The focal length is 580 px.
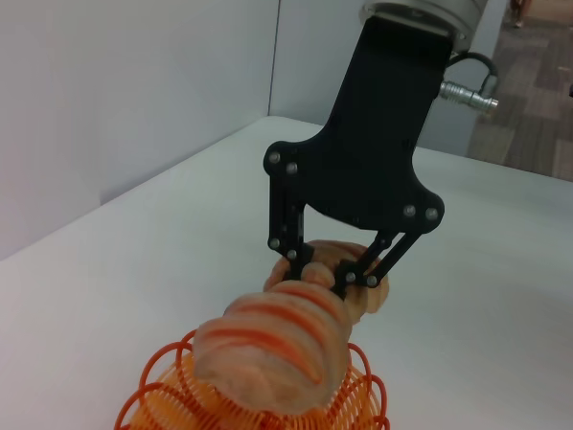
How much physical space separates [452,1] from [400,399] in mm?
261

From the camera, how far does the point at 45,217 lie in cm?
51.1

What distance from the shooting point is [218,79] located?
71.8 cm

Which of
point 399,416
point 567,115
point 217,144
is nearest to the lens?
point 399,416

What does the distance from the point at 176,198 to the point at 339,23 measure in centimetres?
37.0

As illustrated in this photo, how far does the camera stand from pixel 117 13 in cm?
51.8

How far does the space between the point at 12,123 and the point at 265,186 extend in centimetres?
28.5

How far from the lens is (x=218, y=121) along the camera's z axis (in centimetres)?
75.0

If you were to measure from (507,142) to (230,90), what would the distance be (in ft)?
6.014

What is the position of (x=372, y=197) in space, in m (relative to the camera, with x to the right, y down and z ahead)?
(0.035, -0.007, 0.237)

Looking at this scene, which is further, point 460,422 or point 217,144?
point 217,144

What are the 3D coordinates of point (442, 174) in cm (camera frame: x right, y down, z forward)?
(19.8, -5.1, 74.4)

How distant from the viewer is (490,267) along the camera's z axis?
0.545 metres

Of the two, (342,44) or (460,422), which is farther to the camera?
(342,44)

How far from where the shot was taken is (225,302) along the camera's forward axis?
457 mm

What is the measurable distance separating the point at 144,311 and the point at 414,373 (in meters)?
0.201

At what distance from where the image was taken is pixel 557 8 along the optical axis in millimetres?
4503

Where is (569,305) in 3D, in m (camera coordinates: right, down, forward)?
(0.240, 0.078, 0.501)

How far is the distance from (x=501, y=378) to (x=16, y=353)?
0.328 meters

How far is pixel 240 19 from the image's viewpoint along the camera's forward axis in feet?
2.379

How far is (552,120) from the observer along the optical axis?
8.700 ft

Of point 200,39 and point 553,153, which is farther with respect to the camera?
point 553,153

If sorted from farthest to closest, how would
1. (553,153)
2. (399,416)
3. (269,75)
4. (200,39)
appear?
(553,153) > (269,75) > (200,39) > (399,416)
